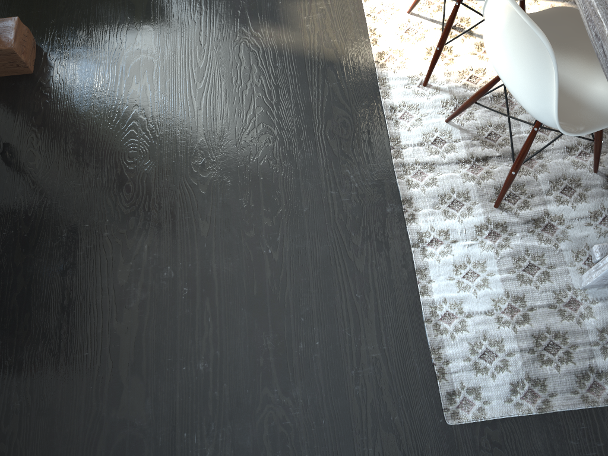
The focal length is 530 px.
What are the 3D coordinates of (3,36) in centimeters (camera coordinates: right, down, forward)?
(-122, -78, 213)

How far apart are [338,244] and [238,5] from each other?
121 cm

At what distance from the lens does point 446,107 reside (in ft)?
6.65

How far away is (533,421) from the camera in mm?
1566

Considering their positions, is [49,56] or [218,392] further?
[49,56]

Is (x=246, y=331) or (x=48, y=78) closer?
(x=246, y=331)

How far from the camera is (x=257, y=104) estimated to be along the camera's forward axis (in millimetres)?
2099

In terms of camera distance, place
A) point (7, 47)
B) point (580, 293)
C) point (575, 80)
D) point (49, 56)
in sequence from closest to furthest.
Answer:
point (575, 80) → point (580, 293) → point (7, 47) → point (49, 56)

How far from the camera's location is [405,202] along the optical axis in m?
1.87

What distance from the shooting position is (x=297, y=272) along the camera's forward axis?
5.91 ft

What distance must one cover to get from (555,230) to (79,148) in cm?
179

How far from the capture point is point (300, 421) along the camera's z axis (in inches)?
63.3

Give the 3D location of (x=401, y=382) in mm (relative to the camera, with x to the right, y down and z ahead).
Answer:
(303, 478, 1634)

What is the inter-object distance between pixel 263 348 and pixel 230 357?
4.3 inches

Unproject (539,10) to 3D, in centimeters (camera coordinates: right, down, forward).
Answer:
(98, -91, 220)

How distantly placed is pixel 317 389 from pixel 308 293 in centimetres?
31

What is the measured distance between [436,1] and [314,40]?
0.55 meters

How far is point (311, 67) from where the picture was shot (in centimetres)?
215

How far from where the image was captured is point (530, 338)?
1651mm

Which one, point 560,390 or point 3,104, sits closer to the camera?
point 560,390

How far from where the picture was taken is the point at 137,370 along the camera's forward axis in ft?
5.58

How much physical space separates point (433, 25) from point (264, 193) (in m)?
1.03

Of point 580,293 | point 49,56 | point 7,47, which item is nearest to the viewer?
point 580,293
